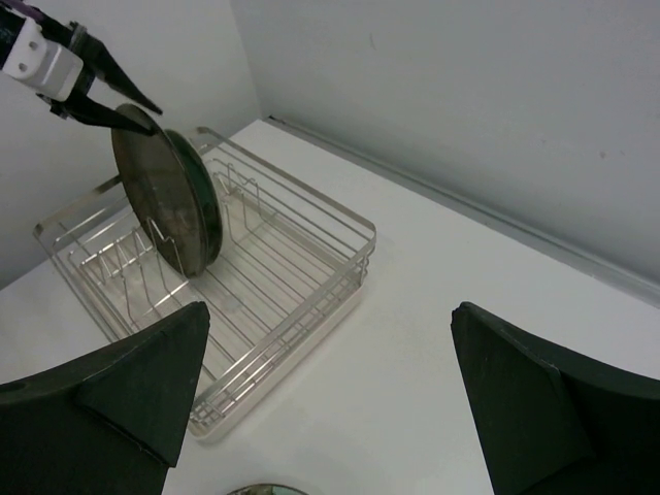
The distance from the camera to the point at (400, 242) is 0.650 meters.
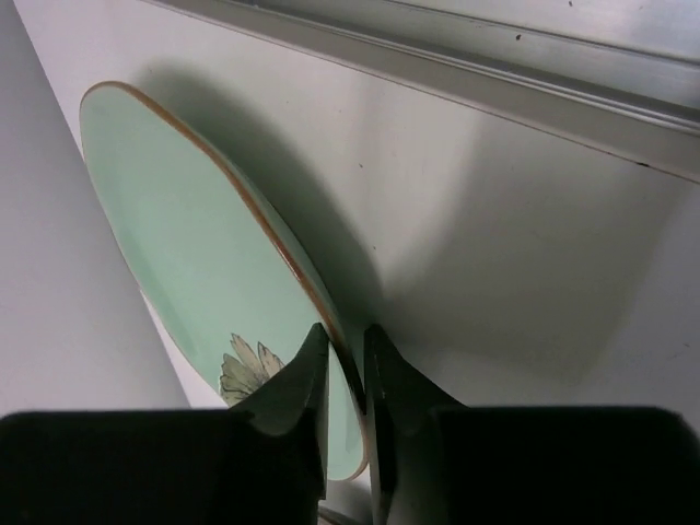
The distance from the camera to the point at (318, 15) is 0.104 meters.
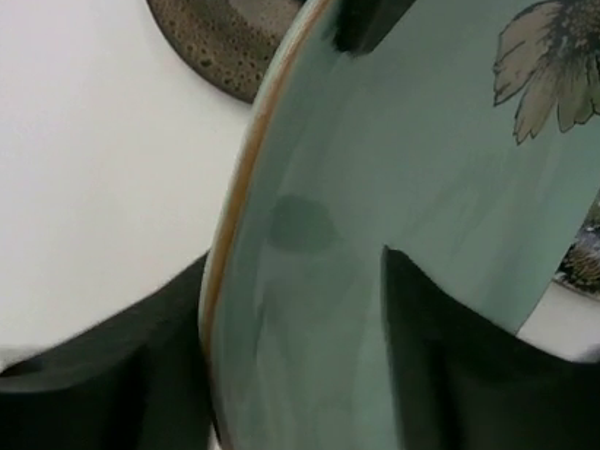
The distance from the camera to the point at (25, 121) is 0.429 meters.
